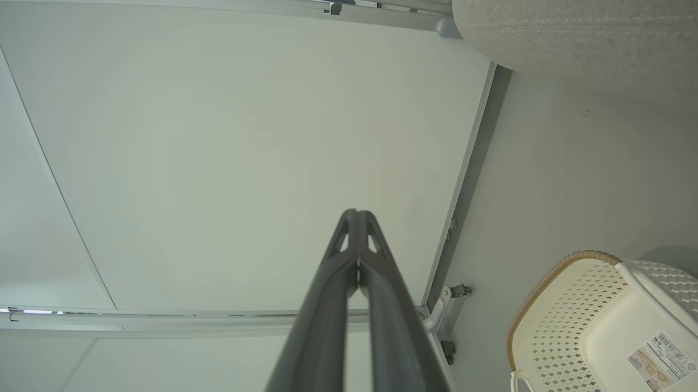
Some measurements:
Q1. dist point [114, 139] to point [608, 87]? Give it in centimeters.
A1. 94.7

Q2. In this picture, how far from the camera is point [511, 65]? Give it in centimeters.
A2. 31.8

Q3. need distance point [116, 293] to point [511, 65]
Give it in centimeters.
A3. 129.2

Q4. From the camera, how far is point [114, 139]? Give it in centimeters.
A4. 67.6

